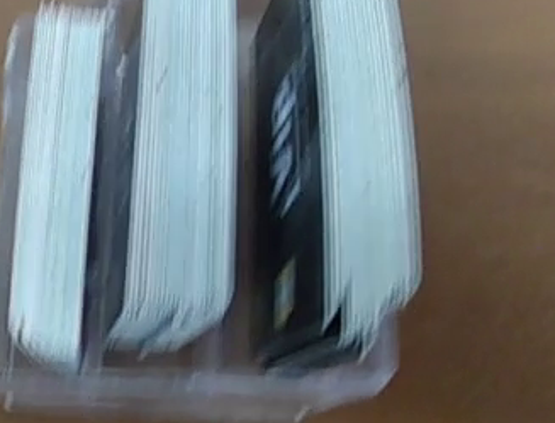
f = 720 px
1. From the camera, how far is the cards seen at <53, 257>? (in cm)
15.5 cm
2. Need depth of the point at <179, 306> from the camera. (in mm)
141 mm
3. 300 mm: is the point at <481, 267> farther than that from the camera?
nope
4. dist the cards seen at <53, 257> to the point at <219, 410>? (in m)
0.070 m
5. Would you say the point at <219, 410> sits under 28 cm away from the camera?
yep
